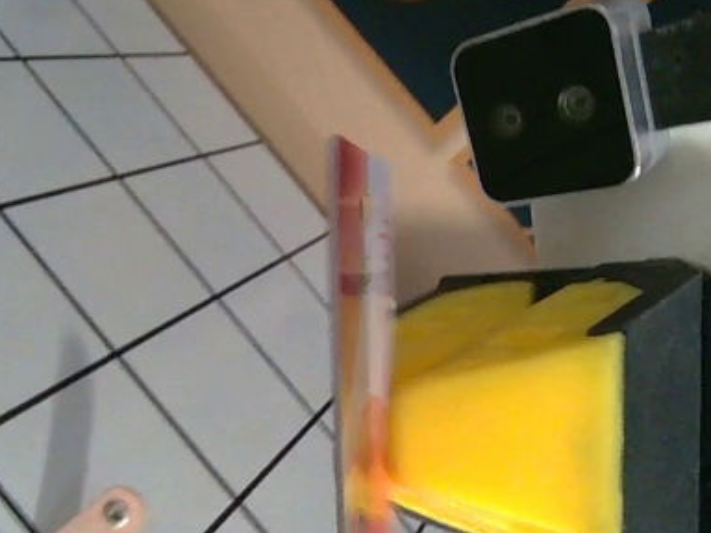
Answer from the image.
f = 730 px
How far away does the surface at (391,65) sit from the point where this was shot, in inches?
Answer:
It's about 25.5 in away.
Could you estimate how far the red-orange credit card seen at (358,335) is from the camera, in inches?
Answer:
It's roughly 4.0 in from the lens.
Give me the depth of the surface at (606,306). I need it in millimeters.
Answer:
About 135 mm from the camera.
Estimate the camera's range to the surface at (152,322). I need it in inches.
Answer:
I'd estimate 16.2 in.
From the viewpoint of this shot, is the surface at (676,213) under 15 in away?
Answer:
yes
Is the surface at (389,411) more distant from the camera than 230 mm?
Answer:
no
